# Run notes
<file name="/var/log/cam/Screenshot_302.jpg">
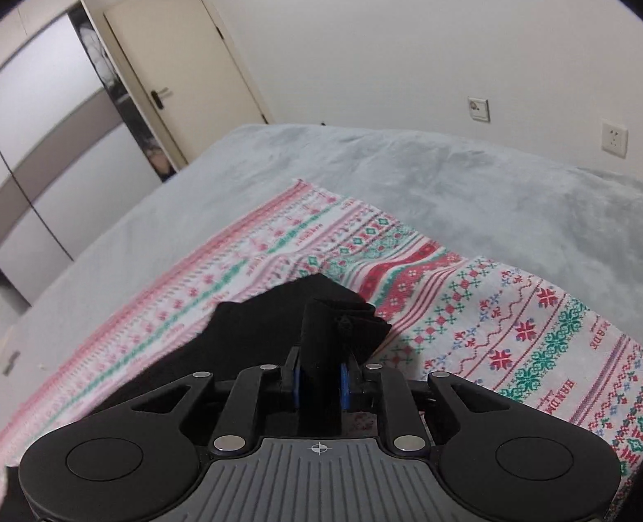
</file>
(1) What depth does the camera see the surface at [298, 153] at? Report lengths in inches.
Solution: about 24.2 inches
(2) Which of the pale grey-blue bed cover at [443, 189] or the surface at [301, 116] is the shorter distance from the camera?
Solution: the pale grey-blue bed cover at [443, 189]
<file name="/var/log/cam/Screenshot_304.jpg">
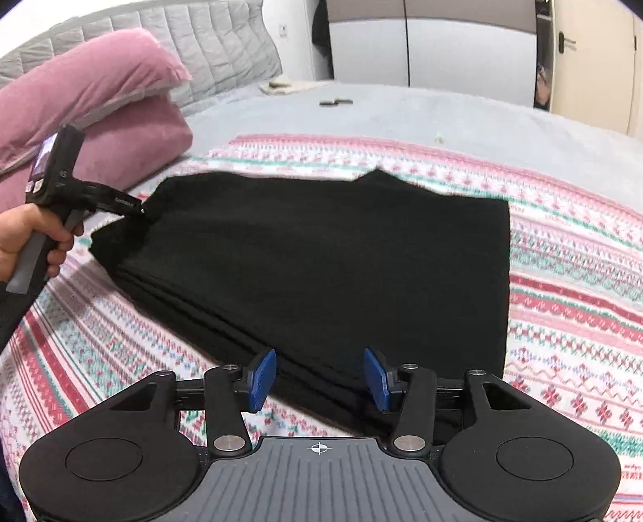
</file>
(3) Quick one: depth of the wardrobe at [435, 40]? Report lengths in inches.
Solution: about 57.1 inches
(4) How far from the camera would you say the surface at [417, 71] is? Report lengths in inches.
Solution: about 65.0 inches
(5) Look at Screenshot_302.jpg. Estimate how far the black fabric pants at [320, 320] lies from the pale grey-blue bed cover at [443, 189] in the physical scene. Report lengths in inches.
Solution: about 10.7 inches
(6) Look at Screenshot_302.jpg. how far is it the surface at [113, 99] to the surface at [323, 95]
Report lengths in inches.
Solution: about 48.5 inches
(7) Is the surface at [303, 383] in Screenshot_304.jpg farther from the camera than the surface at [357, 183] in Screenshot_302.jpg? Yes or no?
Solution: no
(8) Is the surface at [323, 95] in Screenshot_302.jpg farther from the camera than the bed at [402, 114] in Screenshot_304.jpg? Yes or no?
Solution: yes
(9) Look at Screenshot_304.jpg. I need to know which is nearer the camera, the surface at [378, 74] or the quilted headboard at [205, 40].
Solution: the quilted headboard at [205, 40]
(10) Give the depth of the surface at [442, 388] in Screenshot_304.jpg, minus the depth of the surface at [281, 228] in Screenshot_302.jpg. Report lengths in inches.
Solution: -12.8 inches
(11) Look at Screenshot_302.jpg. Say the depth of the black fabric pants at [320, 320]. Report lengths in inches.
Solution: about 4.9 inches
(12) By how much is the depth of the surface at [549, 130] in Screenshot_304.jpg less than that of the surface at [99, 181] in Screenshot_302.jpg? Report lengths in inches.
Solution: 31.0 inches
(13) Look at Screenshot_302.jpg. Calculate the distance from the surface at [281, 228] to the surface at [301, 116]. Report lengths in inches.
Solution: about 68.7 inches
